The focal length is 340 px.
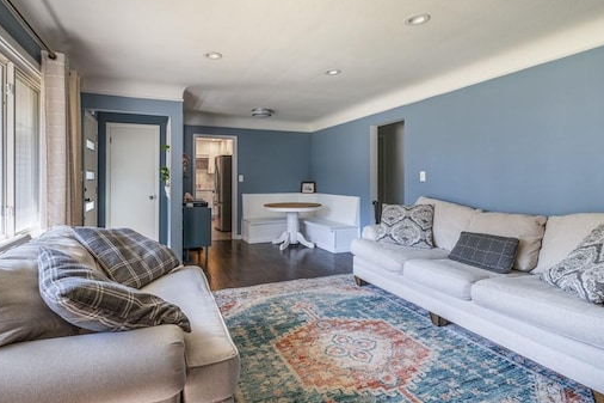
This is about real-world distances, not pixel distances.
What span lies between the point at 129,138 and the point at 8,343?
4.46 metres

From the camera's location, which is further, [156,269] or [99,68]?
[99,68]

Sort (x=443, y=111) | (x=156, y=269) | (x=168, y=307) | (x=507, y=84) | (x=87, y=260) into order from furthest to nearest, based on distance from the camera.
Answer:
(x=443, y=111) > (x=507, y=84) > (x=156, y=269) > (x=87, y=260) > (x=168, y=307)

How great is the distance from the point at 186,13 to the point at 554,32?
2844 mm

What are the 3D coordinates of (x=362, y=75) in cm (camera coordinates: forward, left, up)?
(382, -68, 143)

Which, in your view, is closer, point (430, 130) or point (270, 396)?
point (270, 396)

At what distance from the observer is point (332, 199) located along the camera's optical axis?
6339 mm

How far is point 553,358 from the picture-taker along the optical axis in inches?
78.5

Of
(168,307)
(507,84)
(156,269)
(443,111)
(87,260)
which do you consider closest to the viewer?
(168,307)

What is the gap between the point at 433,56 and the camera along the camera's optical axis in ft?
10.6

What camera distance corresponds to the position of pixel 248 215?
671cm

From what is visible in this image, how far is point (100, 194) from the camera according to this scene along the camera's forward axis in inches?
190

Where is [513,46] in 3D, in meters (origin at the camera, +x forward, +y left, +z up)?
(2.98, -1.84, 1.36)

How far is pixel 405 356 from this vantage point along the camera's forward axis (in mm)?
2279

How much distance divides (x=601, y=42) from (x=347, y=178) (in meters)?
3.73

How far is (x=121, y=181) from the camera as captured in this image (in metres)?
4.94

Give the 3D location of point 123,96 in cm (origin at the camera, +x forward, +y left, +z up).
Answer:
(401, 219, 129)

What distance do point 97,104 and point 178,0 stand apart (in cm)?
242

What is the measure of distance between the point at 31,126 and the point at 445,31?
3.53 metres

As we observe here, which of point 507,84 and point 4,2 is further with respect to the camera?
point 507,84

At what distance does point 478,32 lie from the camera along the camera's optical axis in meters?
2.70

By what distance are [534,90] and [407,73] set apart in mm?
1209

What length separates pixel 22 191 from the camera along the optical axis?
2649 millimetres
